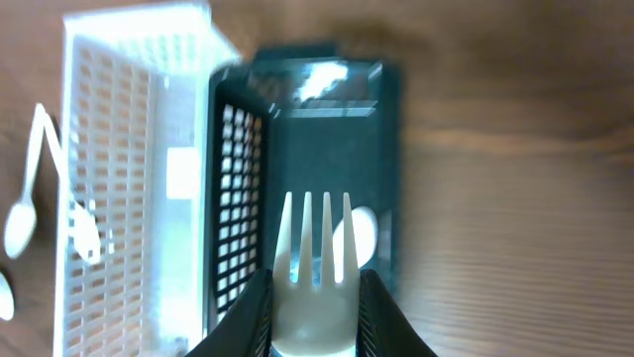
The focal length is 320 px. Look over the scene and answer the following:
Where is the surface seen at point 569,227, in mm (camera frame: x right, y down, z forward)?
(191, 38, 238)

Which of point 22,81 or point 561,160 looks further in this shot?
point 22,81

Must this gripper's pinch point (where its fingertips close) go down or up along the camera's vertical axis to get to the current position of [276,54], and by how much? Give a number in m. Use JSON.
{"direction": "up", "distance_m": 0.112}

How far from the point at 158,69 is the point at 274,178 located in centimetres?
16.5

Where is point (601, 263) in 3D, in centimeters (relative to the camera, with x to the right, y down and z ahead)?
(21.1, 6.3, 23.3)

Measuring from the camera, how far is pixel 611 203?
23.2 cm

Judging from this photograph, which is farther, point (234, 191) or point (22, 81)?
point (22, 81)

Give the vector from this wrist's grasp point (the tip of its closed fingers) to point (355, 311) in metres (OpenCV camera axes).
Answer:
(0.011, 0.000, -0.012)

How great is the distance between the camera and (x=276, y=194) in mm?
290

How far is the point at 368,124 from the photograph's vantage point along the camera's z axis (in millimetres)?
272

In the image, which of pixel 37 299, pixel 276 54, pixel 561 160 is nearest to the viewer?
pixel 276 54

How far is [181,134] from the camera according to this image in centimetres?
31.8

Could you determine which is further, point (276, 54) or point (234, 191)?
point (234, 191)

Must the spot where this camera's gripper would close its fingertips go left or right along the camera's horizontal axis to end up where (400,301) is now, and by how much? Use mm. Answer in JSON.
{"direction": "right", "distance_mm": 72}

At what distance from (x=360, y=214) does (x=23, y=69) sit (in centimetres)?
41.9

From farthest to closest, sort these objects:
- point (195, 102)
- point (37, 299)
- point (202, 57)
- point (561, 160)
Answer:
point (37, 299) → point (195, 102) → point (202, 57) → point (561, 160)

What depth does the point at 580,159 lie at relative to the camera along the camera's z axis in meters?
0.24

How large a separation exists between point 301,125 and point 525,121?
179 millimetres

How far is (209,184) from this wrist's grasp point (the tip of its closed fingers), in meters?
0.14

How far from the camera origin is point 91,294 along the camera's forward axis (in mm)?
264

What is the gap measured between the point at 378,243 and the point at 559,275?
13.5 centimetres

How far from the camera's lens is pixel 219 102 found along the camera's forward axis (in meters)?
0.22

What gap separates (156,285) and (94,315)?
2.43 inches

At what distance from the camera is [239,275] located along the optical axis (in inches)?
10.13

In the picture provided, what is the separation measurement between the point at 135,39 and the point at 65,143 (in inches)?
3.81

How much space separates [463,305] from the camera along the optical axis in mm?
255

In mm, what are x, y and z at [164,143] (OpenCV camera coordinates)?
(-150, -34, 323)
